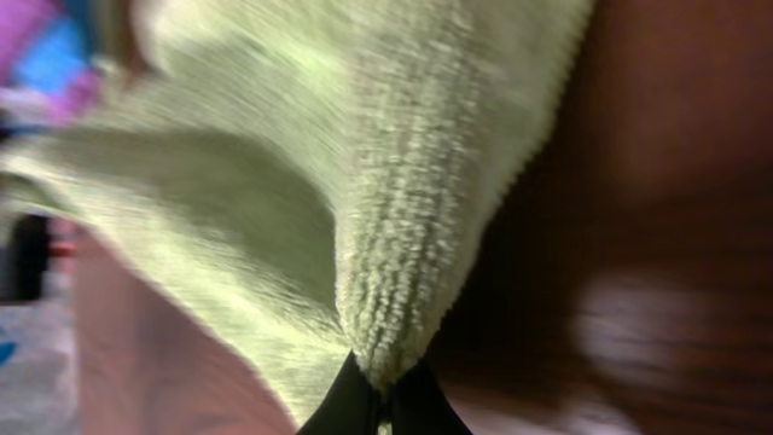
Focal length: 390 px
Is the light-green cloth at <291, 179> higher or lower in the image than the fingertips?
higher
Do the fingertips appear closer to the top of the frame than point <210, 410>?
yes
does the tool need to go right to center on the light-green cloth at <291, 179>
no
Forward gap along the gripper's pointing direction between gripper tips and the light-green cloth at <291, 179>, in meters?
approximately 0.076 m
